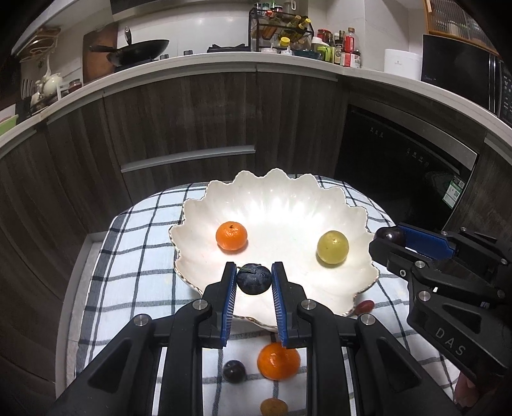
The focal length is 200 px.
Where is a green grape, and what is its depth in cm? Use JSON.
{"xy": [332, 247], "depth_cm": 25.0}
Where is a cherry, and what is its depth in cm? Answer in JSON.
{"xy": [389, 235], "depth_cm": 12.1}
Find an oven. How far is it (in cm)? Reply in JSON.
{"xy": [404, 166], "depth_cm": 48.6}
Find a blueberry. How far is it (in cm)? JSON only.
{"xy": [254, 279], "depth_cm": 11.2}
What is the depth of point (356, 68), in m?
0.507
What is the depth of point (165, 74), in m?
0.499
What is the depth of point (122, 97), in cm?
49.9
